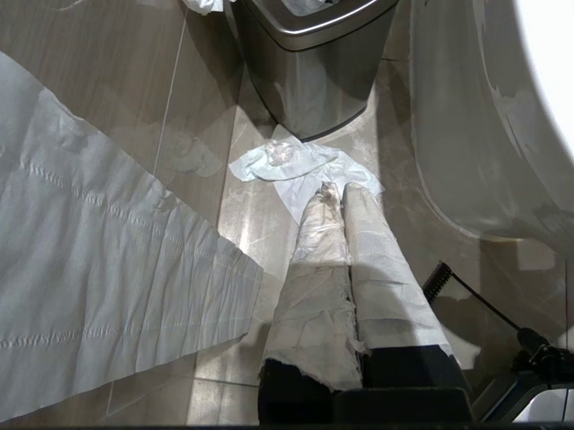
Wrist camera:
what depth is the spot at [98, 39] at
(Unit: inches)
approximately 11.7in
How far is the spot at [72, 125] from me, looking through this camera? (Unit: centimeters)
approximately 12.7cm
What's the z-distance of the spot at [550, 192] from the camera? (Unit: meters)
approximately 0.305m
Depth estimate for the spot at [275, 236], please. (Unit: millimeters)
approximately 681mm
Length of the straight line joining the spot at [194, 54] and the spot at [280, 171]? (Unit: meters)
approximately 0.259m
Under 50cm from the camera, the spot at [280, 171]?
no
